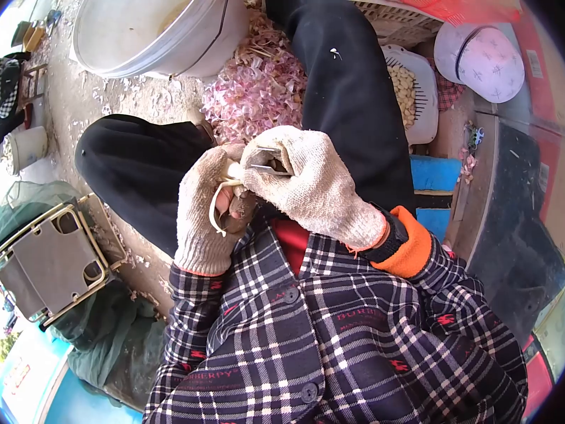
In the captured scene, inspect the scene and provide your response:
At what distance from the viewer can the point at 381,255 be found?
19.8 centimetres

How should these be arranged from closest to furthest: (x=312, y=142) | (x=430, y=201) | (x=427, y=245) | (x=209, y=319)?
(x=312, y=142), (x=427, y=245), (x=209, y=319), (x=430, y=201)

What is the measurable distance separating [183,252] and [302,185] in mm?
142

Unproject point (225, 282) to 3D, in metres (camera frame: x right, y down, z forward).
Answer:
(-0.069, 0.085, 0.247)

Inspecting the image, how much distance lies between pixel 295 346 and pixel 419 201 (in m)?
0.483

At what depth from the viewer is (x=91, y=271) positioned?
834 mm

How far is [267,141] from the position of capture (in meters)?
0.163

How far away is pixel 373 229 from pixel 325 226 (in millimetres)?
47

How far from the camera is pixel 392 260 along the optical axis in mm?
190

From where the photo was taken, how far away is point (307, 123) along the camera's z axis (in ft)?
0.958

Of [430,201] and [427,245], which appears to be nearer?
[427,245]

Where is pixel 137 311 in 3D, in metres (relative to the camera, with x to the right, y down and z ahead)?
(-1.034, 0.721, 1.197)

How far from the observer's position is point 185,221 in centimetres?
19.8

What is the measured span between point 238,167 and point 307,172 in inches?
2.59

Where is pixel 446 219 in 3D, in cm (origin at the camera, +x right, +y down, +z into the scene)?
(44.1, 1.9, 46.1)

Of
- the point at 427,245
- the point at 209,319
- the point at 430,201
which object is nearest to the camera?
the point at 427,245

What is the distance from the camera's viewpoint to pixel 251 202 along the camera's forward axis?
0.218 meters

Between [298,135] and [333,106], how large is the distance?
0.407ft

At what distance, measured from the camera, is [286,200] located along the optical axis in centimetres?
16.3

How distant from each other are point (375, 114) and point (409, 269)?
0.574 ft

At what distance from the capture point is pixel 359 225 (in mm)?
182

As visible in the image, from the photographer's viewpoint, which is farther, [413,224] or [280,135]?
[413,224]
